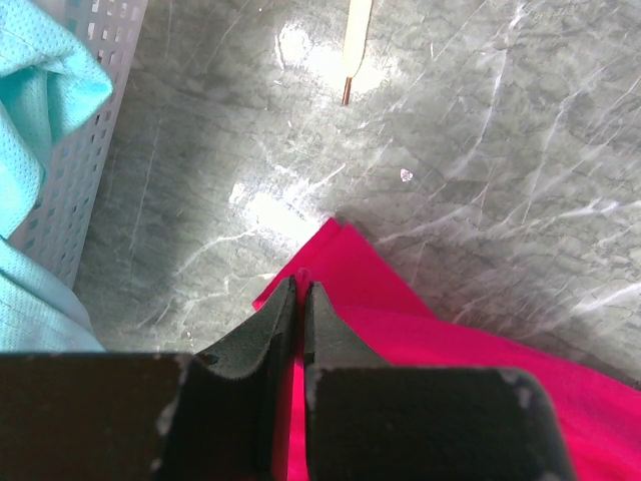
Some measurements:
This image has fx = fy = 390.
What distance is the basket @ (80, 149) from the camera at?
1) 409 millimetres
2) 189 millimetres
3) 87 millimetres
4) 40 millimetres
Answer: 2
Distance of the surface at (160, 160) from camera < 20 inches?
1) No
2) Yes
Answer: 2
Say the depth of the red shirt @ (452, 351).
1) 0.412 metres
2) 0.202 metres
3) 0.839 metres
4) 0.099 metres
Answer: 2
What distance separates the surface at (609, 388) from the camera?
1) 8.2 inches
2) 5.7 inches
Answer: 1
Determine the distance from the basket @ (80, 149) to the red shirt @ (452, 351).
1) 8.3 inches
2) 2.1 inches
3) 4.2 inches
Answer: 1
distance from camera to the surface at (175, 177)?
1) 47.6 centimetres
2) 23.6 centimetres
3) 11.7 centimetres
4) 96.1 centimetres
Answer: 2
